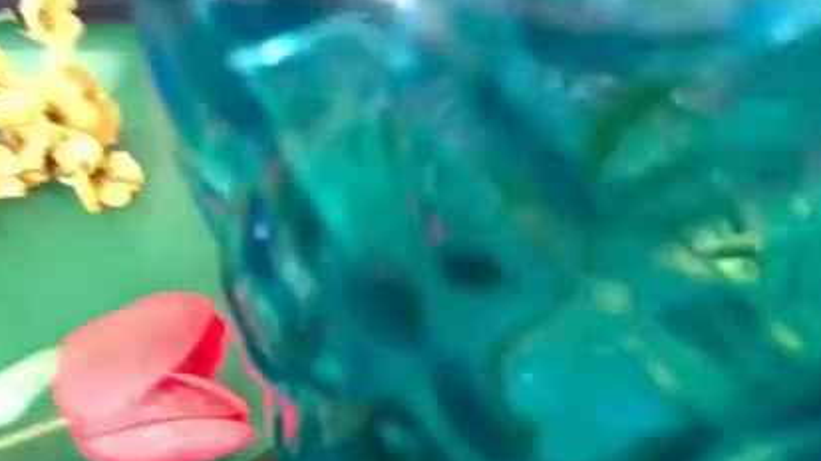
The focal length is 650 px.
(1) Would it be wrong to deny that the stem near x=16, y=438 is to the left of the red tulip near x=158, y=420, from the camera's perspective?
A: no
B: yes
Solution: B
(2) To centre the red tulip near x=158, y=420 in view, should the wrist camera pan left or right?
A: right
B: left
Solution: B
